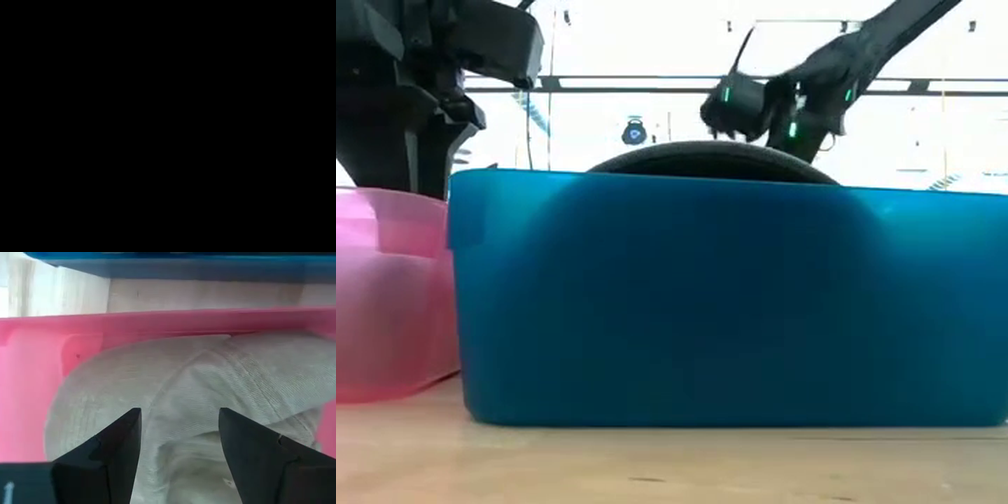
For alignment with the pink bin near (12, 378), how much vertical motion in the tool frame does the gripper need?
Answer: 3 millimetres up
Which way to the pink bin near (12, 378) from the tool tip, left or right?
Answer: Left
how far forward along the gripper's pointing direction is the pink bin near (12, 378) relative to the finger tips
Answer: About 49 millimetres
